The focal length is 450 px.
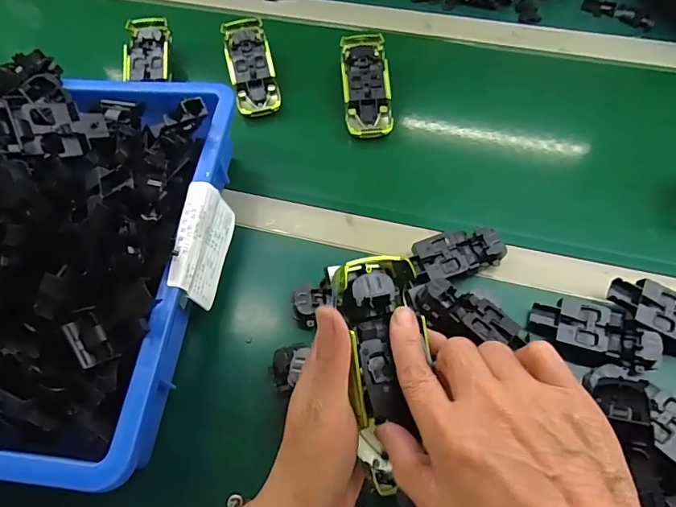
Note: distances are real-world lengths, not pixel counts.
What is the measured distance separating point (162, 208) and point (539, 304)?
348 mm

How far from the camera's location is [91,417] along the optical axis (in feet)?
1.004

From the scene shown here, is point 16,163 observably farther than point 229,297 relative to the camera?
No

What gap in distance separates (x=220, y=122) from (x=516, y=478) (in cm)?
38.1

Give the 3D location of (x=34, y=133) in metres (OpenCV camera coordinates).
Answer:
(-0.235, -0.093, 0.347)

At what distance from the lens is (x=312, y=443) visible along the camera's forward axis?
0.235 meters

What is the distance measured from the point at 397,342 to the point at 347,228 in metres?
0.225

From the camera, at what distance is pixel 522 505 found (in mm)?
176

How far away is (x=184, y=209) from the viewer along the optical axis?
37.9 centimetres

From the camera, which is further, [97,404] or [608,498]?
[97,404]

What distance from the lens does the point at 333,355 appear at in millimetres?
240

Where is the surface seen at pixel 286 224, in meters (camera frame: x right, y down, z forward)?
(-0.054, -0.030, 0.465)

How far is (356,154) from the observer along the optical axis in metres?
0.537

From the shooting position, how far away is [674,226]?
49.3cm

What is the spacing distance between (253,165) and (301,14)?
26.8 cm

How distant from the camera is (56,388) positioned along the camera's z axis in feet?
1.071

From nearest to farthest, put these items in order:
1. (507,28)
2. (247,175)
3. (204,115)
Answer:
(204,115), (247,175), (507,28)

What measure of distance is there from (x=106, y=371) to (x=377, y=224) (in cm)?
27.4

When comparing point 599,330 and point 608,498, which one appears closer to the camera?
point 608,498

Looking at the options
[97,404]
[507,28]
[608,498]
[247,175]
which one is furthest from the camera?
[507,28]

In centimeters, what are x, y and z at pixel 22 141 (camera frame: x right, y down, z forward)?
(-23.5, -8.4, 33.5)

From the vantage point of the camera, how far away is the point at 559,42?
1.978ft

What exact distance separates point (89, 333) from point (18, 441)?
0.085 metres
